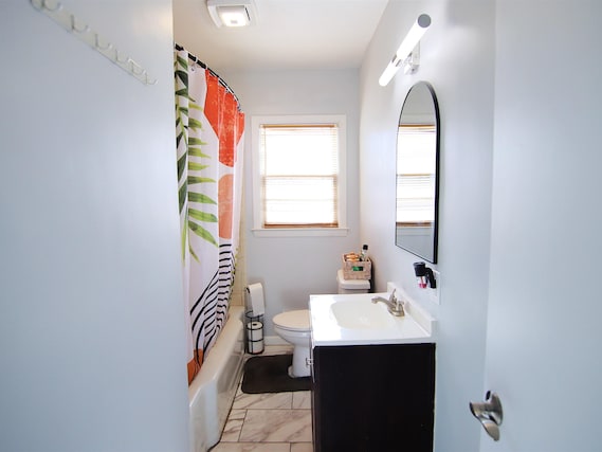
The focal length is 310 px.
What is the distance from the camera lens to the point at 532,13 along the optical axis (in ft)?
1.80

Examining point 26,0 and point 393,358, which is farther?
point 393,358

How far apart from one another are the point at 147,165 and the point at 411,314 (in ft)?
4.40

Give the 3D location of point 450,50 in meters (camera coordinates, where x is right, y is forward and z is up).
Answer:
(0.55, 1.15, 0.65)

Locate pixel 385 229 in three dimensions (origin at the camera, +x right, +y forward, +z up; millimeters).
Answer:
(558, 2069, -21)

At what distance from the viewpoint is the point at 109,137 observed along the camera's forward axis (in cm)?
78

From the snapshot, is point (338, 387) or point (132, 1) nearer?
point (132, 1)

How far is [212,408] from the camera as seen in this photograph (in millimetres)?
1821

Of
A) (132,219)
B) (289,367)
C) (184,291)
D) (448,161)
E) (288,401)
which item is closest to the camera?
(132,219)

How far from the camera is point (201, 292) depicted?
6.21 ft

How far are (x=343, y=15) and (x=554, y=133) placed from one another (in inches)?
81.5

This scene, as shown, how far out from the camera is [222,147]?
2298 mm

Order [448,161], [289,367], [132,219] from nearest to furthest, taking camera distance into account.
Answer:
[132,219]
[448,161]
[289,367]

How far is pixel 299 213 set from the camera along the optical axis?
10.2 ft

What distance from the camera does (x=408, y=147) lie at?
5.17ft

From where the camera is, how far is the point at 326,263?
3110 millimetres

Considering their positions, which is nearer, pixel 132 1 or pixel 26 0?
pixel 26 0

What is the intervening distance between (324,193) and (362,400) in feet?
6.68

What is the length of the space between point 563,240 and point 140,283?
98cm

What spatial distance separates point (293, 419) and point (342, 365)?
40.0 inches

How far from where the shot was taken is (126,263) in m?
0.84

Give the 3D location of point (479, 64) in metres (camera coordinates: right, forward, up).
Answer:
(0.54, 0.96, 0.49)

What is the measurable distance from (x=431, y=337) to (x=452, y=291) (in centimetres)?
27
